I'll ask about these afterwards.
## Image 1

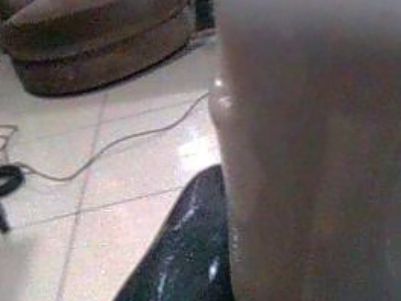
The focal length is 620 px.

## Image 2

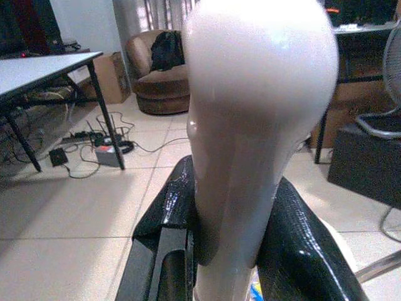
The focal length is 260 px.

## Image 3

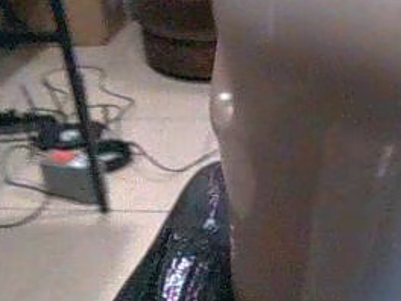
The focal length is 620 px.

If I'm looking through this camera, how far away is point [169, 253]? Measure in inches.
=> I'd estimate 2.8 inches.
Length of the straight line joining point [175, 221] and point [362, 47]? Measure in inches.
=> About 1.4 inches, straight-line.
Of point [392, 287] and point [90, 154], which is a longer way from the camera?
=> Point [90, 154].
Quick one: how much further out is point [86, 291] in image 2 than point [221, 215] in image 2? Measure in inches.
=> About 31.8 inches further away.
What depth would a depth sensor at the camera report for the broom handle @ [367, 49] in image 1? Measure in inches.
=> I'd estimate 2.3 inches.
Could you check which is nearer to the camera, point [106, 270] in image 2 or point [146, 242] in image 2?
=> That's point [146, 242] in image 2.
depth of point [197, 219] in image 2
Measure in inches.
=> 2.5 inches from the camera.
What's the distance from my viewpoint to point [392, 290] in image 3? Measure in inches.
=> 2.3 inches from the camera.
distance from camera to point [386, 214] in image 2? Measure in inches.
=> Estimated at 39.6 inches.
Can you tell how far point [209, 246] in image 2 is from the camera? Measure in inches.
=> Its depth is about 2.6 inches.
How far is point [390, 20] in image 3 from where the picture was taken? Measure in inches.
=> About 2.2 inches from the camera.
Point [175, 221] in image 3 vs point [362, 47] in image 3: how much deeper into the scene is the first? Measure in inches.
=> Looks like 0.9 inches.
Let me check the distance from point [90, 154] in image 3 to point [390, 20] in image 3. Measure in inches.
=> It comes to 53.3 inches.
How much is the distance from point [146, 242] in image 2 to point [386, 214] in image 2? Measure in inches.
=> approx 48.3 inches
